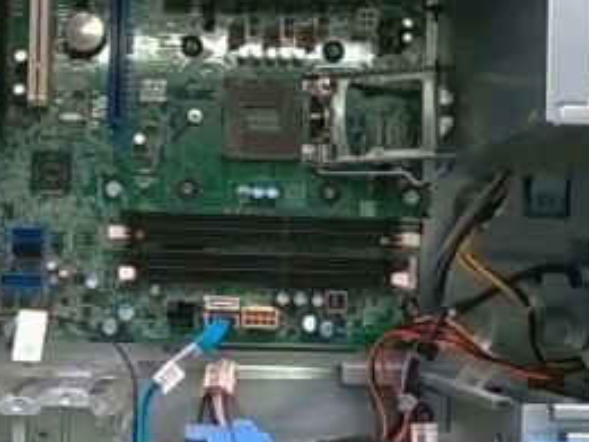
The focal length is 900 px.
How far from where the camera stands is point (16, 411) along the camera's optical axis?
31.6cm

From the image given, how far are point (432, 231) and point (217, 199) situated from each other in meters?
0.117

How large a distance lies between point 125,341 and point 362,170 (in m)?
0.154

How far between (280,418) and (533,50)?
0.230 m

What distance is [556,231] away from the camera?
19.73 inches

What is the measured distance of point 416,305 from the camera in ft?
1.540

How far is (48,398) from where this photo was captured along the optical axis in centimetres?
31.8

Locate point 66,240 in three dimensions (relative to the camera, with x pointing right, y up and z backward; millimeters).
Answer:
(-119, -10, -460)

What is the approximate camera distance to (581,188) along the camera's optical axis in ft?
1.655

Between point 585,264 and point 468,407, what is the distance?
0.144 metres

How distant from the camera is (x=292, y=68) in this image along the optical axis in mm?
480

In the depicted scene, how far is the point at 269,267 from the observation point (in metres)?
0.467

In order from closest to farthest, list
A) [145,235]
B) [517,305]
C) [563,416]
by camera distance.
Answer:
[563,416] → [145,235] → [517,305]

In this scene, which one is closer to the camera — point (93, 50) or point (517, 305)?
point (93, 50)

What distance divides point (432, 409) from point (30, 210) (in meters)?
0.229

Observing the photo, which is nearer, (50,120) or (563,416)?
(563,416)

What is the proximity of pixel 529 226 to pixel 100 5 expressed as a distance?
258 millimetres

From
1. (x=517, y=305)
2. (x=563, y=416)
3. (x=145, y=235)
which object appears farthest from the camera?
(x=517, y=305)

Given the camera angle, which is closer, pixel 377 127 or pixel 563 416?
pixel 563 416

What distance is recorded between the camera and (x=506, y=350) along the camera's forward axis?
1.612ft

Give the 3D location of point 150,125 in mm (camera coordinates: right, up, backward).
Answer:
(-76, 50, -470)

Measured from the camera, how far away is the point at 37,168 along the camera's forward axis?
46.0cm

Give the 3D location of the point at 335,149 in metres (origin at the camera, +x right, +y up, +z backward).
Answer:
(0.020, 0.036, -0.475)
